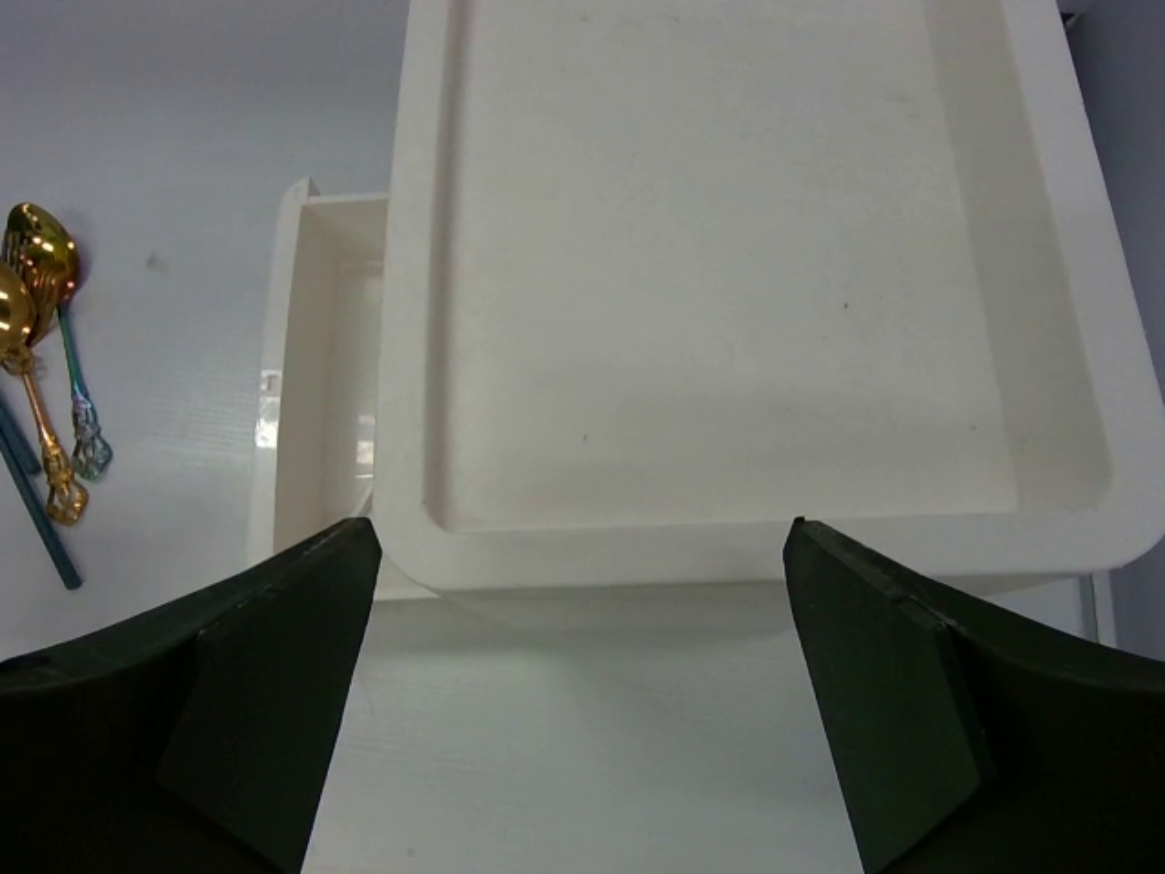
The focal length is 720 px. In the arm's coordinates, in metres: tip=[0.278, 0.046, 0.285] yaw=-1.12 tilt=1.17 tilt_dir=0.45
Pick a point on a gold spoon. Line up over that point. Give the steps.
Gold spoon: pixel (66, 501)
Spot straight below the gripper: (580, 555)
Gap right in the image: about -0.333 m
Gap up in the image: about 0.074 m
Image right, in the arm's axes = (cos(yaw), sin(yaw)) = (cos(-1.12), sin(-1.12)) = (0.436, -0.900)
Image up, in the arm's axes = (-sin(yaw), cos(yaw)) = (0.900, 0.436)
Move = gap right * image right + gap up * image up = -0.333 * (0.436, -0.900) + 0.074 * (0.900, 0.436) = (-0.079, 0.332) m
New position = tip + move = (0.278, 0.046) + (-0.079, 0.332) = (0.199, 0.378) m
Distance to move = sqrt((-0.079)^2 + 0.332^2) = 0.341 m
Lined up to begin with (within 0.02 m)? 0.341 >= 0.02, so no
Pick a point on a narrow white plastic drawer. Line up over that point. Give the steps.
Narrow white plastic drawer: pixel (321, 332)
Spot straight below the gripper: (580, 555)
Gap right in the image: about -0.163 m
Gap up in the image: about 0.170 m
Image right, in the arm's axes = (cos(yaw), sin(yaw)) = (cos(-1.12), sin(-1.12)) = (0.436, -0.900)
Image up, in the arm's axes = (-sin(yaw), cos(yaw)) = (0.900, 0.436)
Move = gap right * image right + gap up * image up = -0.163 * (0.436, -0.900) + 0.170 * (0.900, 0.436) = (0.082, 0.221) m
New position = tip + move = (0.278, 0.046) + (0.082, 0.221) = (0.360, 0.267) m
Distance to move = sqrt(0.082^2 + 0.221^2) = 0.236 m
Lined up to begin with (within 0.02 m)? 0.236 >= 0.02, so no
